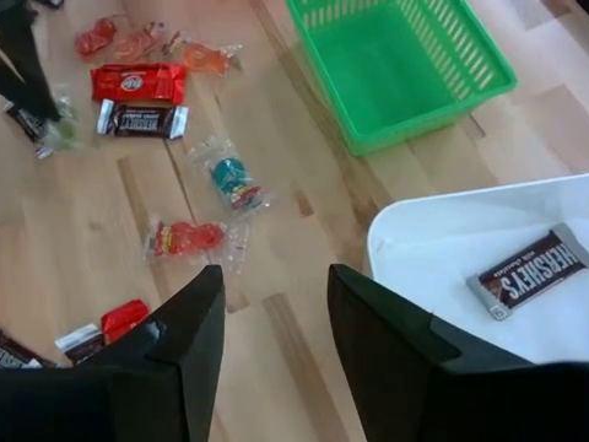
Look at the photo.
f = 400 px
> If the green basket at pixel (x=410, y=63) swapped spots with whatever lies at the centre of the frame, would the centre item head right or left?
right
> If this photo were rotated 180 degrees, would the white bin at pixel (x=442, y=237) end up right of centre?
no
